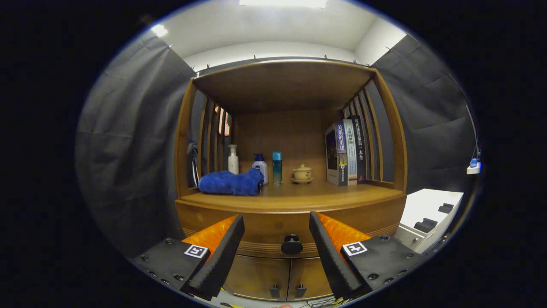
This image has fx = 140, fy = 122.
What's the distance between the drawer knob seen at 292,244 and the surface at 166,109?
(a) 72 inches (b) 50 inches
-> b
What's the distance between the surface at 333,72 and the surface at 304,240?
(a) 42 inches (b) 21 inches (c) 84 inches (d) 168 inches
-> b
What's the distance between the surface at 180,217 and the surface at 373,212?
(a) 37 inches (b) 18 inches
-> b
What's the distance between the surface at 316,173 and the surface at 213,211?
(a) 19 inches (b) 35 inches
-> a
